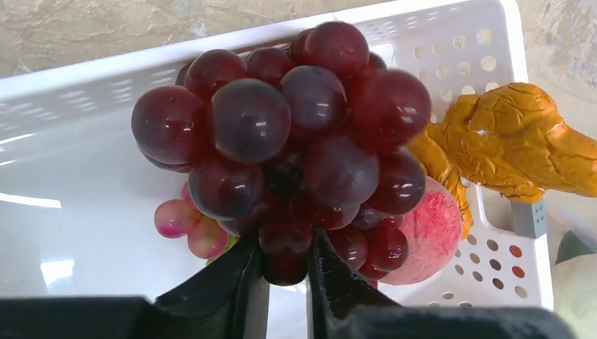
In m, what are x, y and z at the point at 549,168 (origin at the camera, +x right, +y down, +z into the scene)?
(0.117, -0.001, 0.164)

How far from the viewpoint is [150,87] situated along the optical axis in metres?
0.15

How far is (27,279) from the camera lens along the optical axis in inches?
6.93

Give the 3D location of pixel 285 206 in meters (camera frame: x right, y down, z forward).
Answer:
(-0.004, 0.012, 0.123)

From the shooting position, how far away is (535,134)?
165 millimetres

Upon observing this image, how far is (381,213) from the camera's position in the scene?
0.13 m

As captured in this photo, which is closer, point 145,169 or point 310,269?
point 310,269

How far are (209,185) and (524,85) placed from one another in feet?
0.50

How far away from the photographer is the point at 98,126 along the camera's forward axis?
18.1 centimetres

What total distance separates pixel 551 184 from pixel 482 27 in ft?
0.29

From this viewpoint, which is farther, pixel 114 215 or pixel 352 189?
pixel 114 215

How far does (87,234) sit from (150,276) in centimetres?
3.9

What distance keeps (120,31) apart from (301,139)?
0.13 meters

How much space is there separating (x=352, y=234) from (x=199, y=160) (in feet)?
0.21

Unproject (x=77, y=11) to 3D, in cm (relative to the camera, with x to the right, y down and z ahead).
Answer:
(-10.6, -7.6, 17.4)

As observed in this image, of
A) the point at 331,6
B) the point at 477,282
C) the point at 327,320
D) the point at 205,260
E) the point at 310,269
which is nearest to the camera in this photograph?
the point at 327,320

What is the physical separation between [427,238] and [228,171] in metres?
0.12

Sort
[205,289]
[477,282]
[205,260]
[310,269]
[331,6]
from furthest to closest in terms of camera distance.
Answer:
[477,282], [331,6], [205,260], [310,269], [205,289]

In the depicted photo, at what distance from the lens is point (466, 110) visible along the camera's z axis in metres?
0.20

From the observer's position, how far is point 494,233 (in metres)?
0.24

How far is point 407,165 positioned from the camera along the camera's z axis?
0.396ft

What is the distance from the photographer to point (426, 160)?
0.715 feet
